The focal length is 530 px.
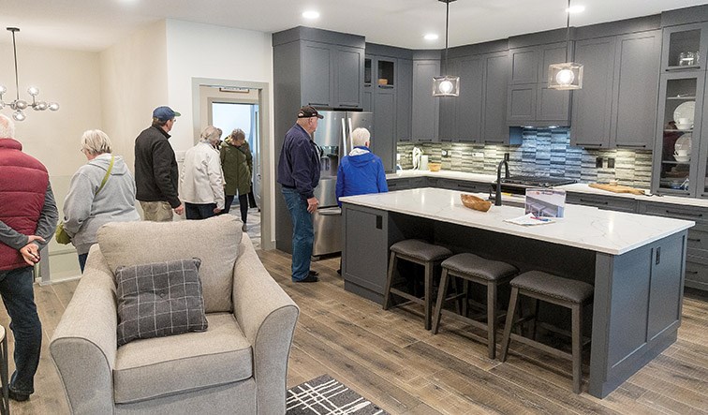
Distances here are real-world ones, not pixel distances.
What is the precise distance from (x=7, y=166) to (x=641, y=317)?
3.49 m

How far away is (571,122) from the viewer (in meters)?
5.81

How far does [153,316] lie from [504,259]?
2.46 meters

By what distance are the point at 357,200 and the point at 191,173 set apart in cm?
164

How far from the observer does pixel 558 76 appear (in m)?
3.76

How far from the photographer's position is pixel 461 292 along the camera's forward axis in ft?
13.7

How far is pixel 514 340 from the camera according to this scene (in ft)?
10.9

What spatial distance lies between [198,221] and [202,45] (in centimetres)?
327

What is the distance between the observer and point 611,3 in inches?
181

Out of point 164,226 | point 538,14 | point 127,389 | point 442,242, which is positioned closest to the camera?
point 127,389

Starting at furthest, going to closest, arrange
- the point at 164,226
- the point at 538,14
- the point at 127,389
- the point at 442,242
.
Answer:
1. the point at 538,14
2. the point at 442,242
3. the point at 164,226
4. the point at 127,389

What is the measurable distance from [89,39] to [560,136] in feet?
19.4

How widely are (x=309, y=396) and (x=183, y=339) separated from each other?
0.83m

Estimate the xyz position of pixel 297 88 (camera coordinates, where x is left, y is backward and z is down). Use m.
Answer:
(0.61, -5.75, -1.29)

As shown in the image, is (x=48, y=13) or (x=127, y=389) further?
(x=48, y=13)

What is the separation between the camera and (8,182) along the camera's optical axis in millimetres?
2551

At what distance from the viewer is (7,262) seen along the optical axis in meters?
2.56

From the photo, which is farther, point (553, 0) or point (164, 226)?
point (553, 0)

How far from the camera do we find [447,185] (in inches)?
269

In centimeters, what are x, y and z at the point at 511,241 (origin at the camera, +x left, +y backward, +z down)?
(-112, -379, 24)

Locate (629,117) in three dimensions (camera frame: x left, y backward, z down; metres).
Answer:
(-2.76, -5.32, -0.90)

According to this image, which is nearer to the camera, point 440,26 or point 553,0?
point 553,0

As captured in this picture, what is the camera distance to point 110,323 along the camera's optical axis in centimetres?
229
